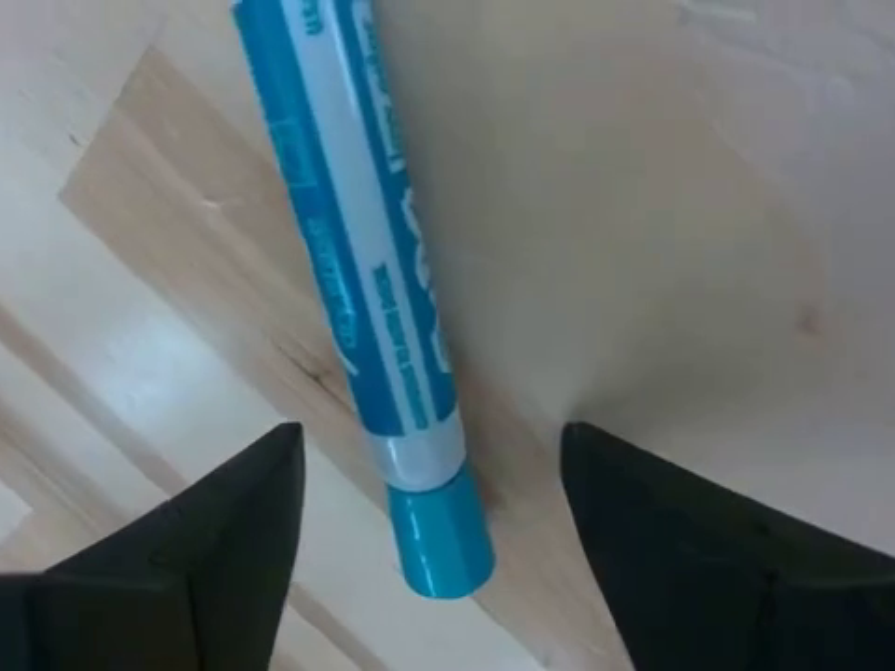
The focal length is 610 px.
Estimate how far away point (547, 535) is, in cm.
10.0
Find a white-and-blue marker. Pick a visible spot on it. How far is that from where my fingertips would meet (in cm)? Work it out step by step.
Where the fingertips would meet: pixel (437, 442), depth ≈ 10.9 cm
White-and-blue marker: pixel (362, 280), depth ≈ 7.9 cm
Forward = object depth − fingertip depth = 7.9 − 10.9 = -3.0 cm
Right of the fingertips ≈ -1.3 cm
Down from the fingertips ≈ -2.6 cm
Total distance = √(forward² + right² + down²) = √((-3.0)² + (-1.3)² + (-2.6)²) = 4.2 cm
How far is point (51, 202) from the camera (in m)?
0.093
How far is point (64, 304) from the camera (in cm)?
10.2
